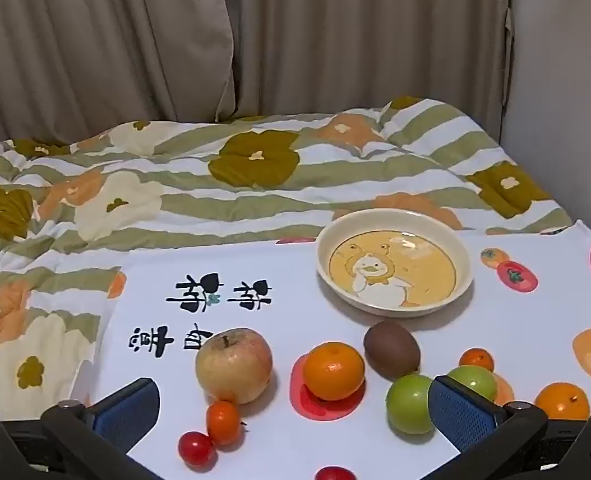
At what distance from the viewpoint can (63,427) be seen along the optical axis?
0.244 ft

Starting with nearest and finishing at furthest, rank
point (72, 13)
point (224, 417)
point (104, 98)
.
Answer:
point (224, 417)
point (72, 13)
point (104, 98)

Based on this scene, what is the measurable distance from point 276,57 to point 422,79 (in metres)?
0.556

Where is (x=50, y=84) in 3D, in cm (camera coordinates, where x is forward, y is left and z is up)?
(136.0, 95.3, 63.8)

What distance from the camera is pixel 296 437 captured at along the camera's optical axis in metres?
0.347

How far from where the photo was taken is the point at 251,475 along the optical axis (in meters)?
0.317

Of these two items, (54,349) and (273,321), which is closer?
(273,321)

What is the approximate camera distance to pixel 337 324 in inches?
18.04

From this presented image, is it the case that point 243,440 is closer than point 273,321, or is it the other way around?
point 243,440

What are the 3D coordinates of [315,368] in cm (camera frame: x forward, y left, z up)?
(36.7, -1.9, -11.6)

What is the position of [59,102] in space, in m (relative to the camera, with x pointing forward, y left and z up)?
(1.423, 0.938, 0.579)

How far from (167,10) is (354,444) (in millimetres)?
1334

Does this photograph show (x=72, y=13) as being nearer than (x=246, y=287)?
No

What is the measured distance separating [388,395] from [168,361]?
0.234 metres

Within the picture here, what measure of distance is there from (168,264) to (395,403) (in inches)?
14.35

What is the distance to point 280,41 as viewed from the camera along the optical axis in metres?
1.364

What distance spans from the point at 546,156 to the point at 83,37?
166.8cm

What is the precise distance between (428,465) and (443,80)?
1498 millimetres

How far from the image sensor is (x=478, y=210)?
92.6cm

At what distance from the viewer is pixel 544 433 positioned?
3.09 inches

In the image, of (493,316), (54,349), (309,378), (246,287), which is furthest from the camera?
(54,349)

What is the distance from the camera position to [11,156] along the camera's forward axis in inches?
47.47

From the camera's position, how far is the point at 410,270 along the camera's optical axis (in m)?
0.515
